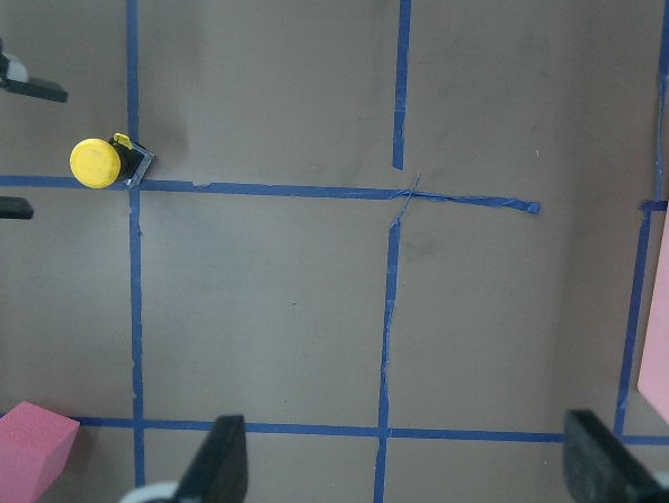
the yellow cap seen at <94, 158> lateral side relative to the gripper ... left
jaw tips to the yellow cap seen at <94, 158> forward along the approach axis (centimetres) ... 24.9
